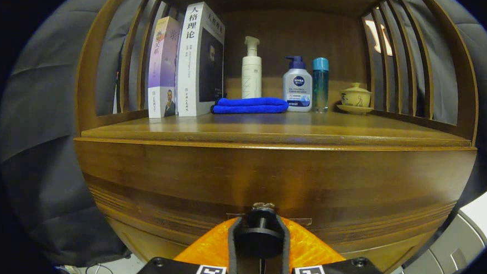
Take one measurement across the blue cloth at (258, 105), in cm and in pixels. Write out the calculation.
Physical size ≈ 13.5 cm
Edges: (214, 105), (287, 105)
Size in the image = 287 − 214 = 73 px
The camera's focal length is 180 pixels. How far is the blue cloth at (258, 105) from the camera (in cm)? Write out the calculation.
Depth = focal length × physical size ÷ size in the image = 180 × 13.5 ÷ 73 = 33.3 cm
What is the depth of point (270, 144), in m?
0.14
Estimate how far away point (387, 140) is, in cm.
13.0
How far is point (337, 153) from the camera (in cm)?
13.2
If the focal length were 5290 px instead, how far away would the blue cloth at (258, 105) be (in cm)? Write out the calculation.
Depth = focal length × physical size ÷ size in the image = 5290 × 13.5 ÷ 73 = 978.3 cm
